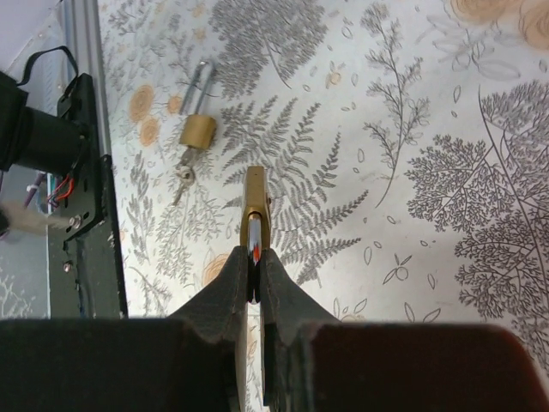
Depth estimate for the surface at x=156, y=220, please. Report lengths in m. About 0.322 meters.
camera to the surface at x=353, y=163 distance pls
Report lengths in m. Estimated at 0.228 meters.
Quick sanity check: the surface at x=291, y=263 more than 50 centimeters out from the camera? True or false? False
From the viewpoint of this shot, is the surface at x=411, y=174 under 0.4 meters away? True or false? True
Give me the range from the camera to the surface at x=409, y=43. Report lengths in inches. The camera is 8.8 inches from the surface at x=409, y=43.
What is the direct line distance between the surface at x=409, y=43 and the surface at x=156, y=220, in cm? I get 23.5 centimeters.
